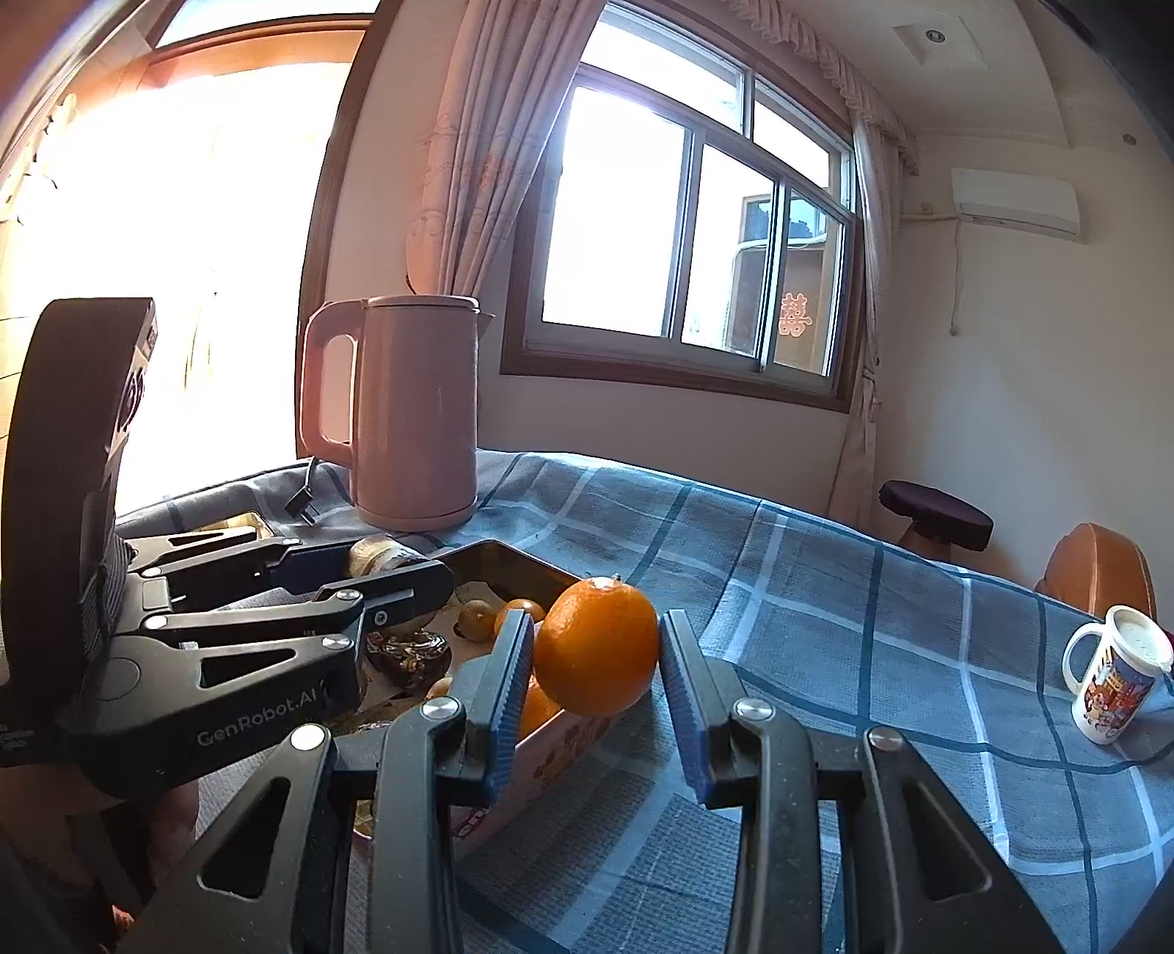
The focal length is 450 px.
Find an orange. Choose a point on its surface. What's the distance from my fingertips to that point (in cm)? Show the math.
Where the fingertips would meet: at (595, 629), depth ~ 12.9 cm
Orange: at (596, 643), depth ~ 11.0 cm
Forward = object depth - fingertip depth = 11.0 - 12.9 = -1.9 cm
Right of the fingertips ~ 0.0 cm
Down from the fingertips ~ -0.1 cm
Total distance = sqrt(forward**2 + right**2 + down**2) = sqrt((-1.9)**2 + 0.0**2 + (-0.1)**2) = 1.9 cm
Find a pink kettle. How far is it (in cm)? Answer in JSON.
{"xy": [409, 455], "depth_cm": 40.8}
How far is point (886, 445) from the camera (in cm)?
214.9
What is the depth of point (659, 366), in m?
1.418
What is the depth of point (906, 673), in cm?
27.0
